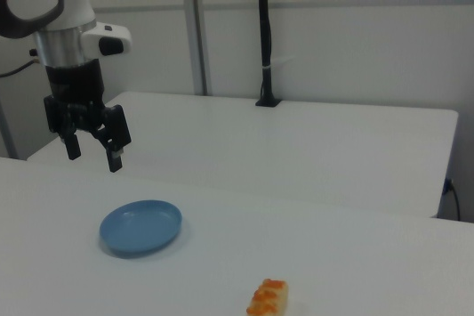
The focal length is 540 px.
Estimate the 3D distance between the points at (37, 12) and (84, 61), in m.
0.116
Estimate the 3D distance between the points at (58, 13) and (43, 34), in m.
0.041
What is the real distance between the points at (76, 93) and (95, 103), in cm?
3.2
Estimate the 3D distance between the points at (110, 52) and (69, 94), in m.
0.083
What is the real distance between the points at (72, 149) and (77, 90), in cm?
13.8
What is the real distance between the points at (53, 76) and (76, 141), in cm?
14.4
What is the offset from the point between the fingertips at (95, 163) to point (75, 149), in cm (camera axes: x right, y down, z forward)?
-3.6, -2.3, 1.6
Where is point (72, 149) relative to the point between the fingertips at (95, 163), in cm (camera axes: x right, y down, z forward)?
-3.9, -2.2, 1.2
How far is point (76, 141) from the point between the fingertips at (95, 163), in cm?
5.1
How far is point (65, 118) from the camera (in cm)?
81.4
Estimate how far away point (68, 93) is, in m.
0.753
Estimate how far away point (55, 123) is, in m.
0.847
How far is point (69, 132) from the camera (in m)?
0.854
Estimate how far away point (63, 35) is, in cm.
70.3
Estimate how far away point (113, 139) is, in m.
0.779
